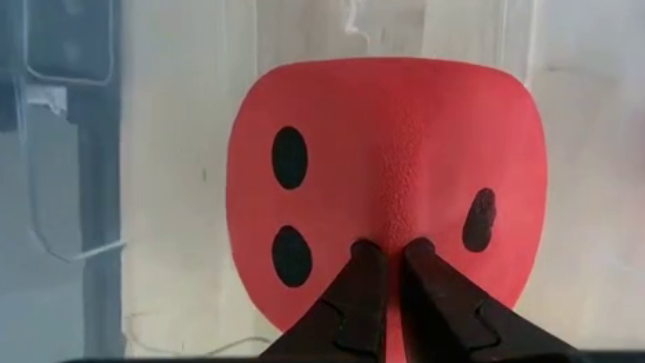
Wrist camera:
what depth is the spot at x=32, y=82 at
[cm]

23.0 centimetres

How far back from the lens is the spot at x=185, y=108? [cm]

22.0 centimetres

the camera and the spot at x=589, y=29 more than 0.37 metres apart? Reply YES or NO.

NO

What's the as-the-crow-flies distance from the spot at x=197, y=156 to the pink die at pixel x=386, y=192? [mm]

141 millimetres

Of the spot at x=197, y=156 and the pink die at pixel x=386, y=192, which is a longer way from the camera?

The spot at x=197, y=156

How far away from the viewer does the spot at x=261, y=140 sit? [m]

0.136 metres

